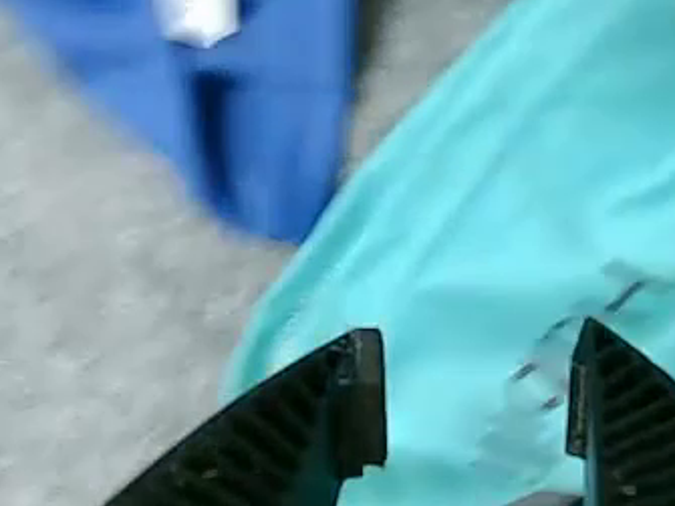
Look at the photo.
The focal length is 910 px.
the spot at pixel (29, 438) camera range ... 0.262 metres.
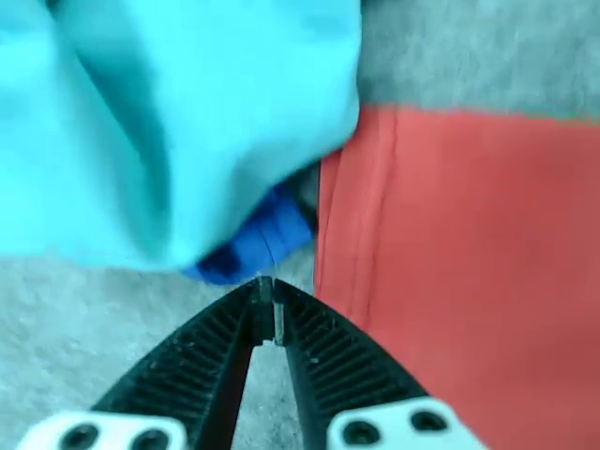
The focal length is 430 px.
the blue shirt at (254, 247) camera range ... 0.145 metres.
